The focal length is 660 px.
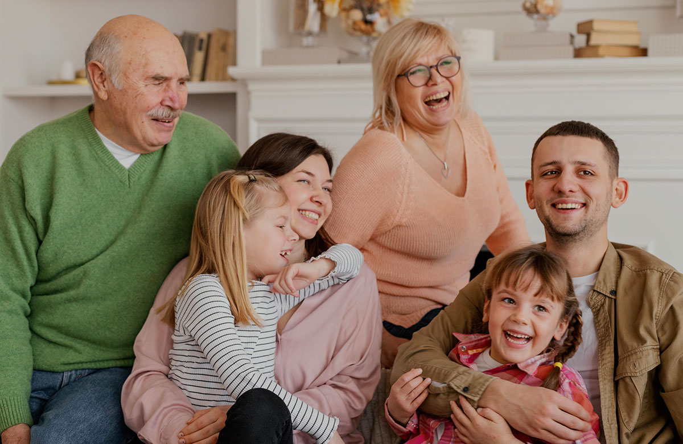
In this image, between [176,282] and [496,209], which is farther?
[496,209]

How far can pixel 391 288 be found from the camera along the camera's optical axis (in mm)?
1954

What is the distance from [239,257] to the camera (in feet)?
5.09

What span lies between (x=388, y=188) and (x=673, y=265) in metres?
1.52

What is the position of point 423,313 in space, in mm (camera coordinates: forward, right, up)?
(1935, 238, -268)

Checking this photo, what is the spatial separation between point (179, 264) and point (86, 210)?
0.93ft

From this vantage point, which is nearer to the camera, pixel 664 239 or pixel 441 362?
pixel 441 362

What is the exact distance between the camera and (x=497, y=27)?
118 inches

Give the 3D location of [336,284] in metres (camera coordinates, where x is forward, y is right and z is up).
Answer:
(1.68, -0.01, -0.16)

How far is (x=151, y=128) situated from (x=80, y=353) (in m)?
0.62

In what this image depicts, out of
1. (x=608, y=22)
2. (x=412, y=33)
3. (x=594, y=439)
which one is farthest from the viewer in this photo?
(x=608, y=22)

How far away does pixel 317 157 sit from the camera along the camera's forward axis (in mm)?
1773

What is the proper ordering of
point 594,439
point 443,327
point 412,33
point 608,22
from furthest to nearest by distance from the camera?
point 608,22, point 412,33, point 443,327, point 594,439

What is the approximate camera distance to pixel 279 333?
1632mm

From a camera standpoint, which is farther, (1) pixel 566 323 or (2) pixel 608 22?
(2) pixel 608 22

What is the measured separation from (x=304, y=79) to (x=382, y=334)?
1.39m

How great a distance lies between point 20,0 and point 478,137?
8.13ft

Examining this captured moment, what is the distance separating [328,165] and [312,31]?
4.19ft

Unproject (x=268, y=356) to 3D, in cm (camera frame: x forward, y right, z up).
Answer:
(155, -17, -31)

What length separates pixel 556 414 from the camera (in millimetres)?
1281

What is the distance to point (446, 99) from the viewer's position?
201 cm

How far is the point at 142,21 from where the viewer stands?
1.76 metres

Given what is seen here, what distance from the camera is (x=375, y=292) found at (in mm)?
1712
